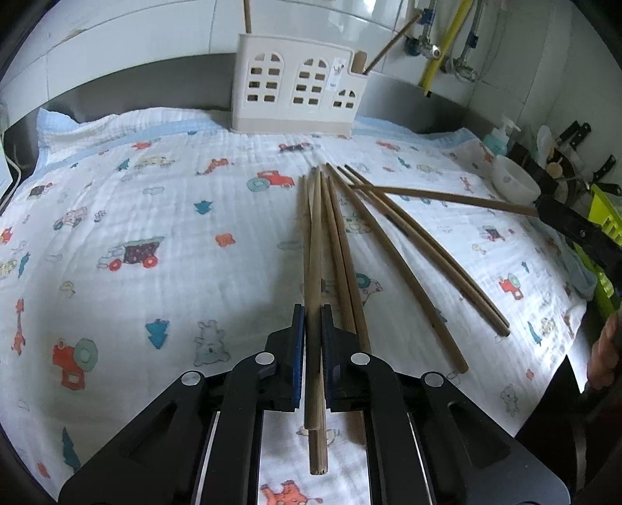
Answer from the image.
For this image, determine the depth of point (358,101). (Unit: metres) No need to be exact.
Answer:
0.31 m.
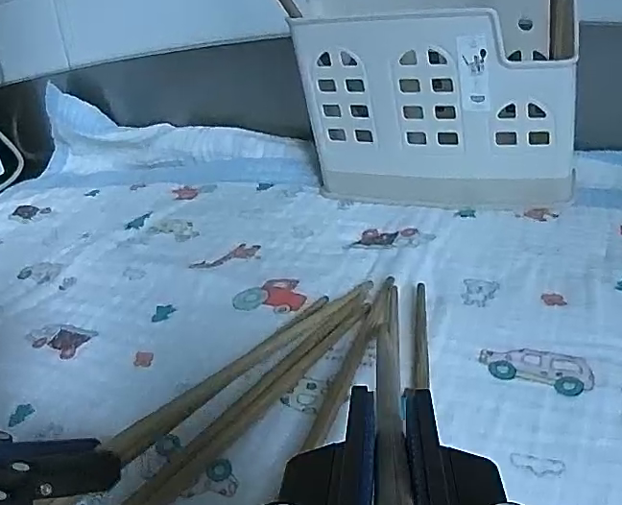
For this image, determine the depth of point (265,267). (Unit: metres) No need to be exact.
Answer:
0.38 m.
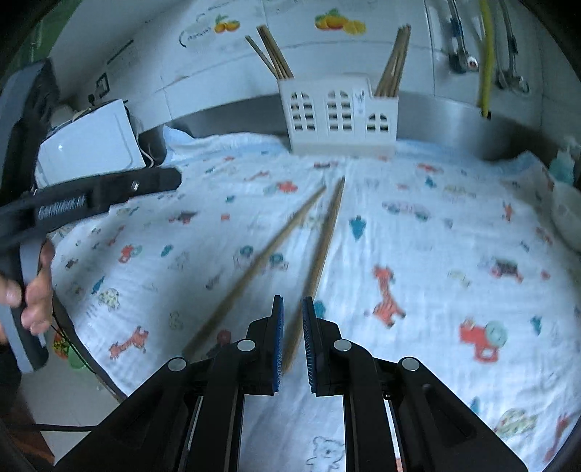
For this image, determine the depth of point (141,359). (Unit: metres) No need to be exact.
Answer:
0.13 m.
